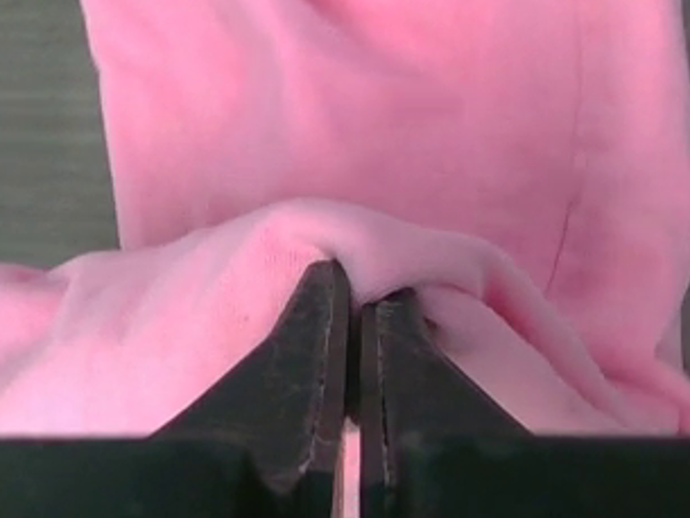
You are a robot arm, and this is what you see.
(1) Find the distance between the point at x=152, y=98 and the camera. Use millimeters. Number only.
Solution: 351
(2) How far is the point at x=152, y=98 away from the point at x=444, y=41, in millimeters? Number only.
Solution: 125
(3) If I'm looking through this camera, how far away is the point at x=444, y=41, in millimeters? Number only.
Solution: 292
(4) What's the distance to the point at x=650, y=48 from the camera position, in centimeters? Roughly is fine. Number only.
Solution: 26
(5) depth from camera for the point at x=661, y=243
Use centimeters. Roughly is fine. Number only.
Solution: 26
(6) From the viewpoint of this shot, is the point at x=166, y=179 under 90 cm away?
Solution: yes
